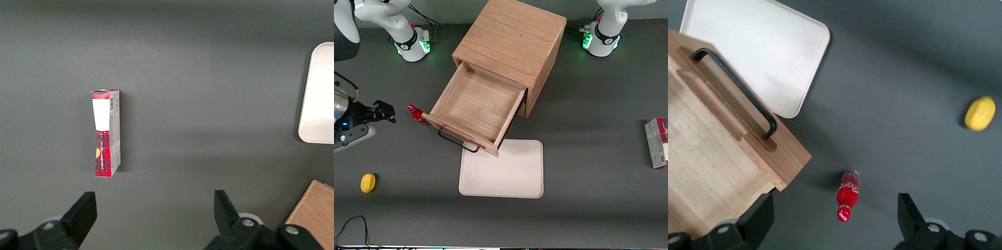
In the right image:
Query: How much does the wrist need to advance for the fingertips to be even with the handle near <748, 93>? Roughly is fine. Don't use digits.
Result: One hundred sixty-eight millimetres
Query: The handle near <748, 93>, left or right of the fingertips, and how much? Roughly is fine. Don't use digits.
Result: Left by one hundred thirty-six millimetres
Query: In the wrist camera image, does the gripper need to move up or down to point straight at the handle near <748, 93>?
Result: Up
Query: Robot, how far forward along the gripper's pointing direction is the small red bottle near <849, 191> from your fingertips? Roughly is fine. Don't use digits.
Result: Three hundred twenty-seven millimetres
Query: In which direction and by how much should the end effector translate sideways to align with the small red bottle near <849, 191>? Roughly is fine. Don't use digits.
Result: Right by fourteen millimetres
